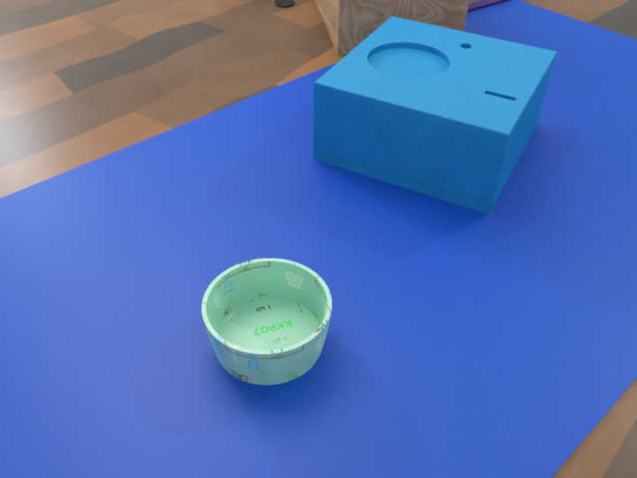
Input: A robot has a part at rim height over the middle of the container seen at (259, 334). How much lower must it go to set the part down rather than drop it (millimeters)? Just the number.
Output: 22
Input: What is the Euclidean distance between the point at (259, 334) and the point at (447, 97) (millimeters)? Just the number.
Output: 176
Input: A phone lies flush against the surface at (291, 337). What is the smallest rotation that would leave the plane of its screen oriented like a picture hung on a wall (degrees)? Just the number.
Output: 90
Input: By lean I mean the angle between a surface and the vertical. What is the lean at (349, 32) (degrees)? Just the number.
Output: 0
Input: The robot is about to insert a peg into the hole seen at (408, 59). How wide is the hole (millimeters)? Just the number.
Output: 53
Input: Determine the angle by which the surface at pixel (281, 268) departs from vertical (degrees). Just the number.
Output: 4
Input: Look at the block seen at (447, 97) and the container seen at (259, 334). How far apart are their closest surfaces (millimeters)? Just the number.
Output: 115
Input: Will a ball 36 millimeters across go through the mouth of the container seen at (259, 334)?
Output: yes
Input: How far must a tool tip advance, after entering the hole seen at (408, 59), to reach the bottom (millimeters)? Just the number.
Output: 4
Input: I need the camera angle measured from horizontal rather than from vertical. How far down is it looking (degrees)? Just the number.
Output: 41
